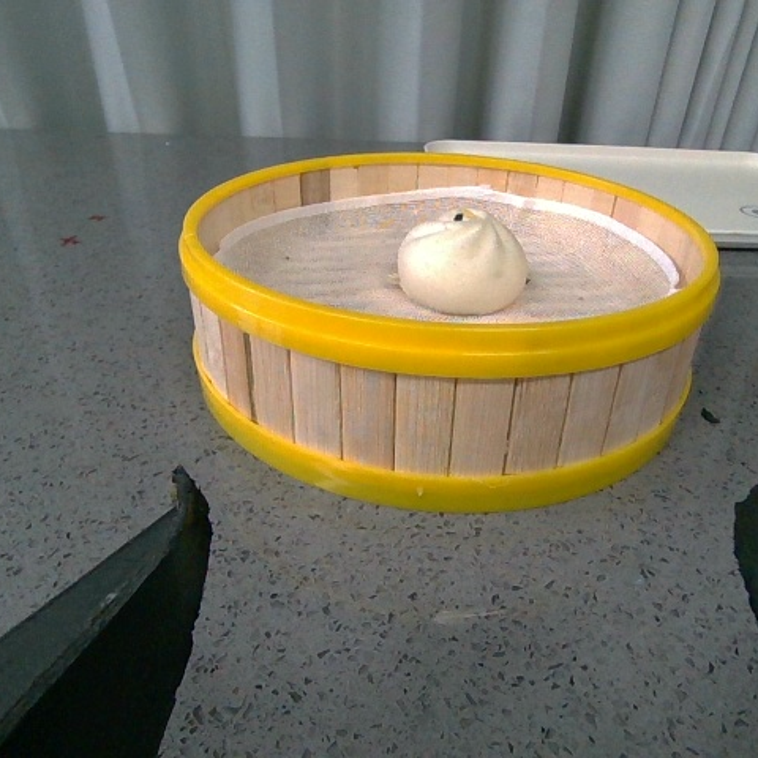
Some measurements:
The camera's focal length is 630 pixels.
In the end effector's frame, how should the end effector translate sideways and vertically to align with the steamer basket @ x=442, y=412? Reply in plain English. To line the gripper up with the steamer basket @ x=442, y=412 in its own frame, it should move 0.001 meters to the right and 0.032 meters down.
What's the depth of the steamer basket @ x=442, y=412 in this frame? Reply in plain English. The camera sees the steamer basket @ x=442, y=412 at a depth of 0.190 meters.
